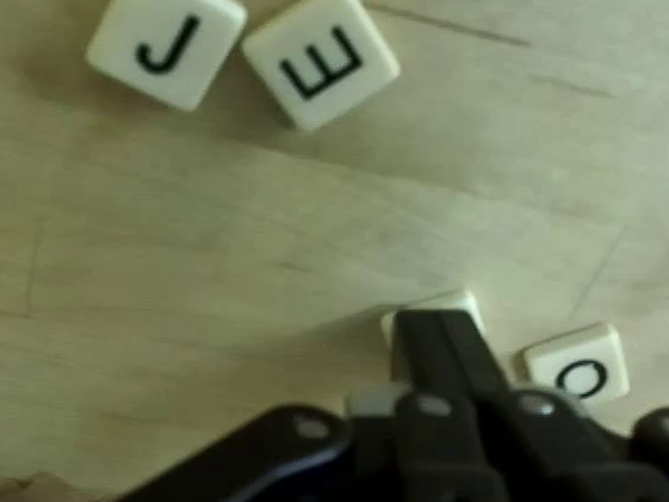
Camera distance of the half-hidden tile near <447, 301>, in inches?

6.8 in

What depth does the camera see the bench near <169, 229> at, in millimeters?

156 mm

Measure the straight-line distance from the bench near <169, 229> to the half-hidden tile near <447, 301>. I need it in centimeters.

5.6 cm

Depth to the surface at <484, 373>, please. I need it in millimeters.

142 mm

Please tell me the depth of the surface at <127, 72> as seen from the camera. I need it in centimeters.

13.3 cm

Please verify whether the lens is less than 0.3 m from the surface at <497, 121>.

yes

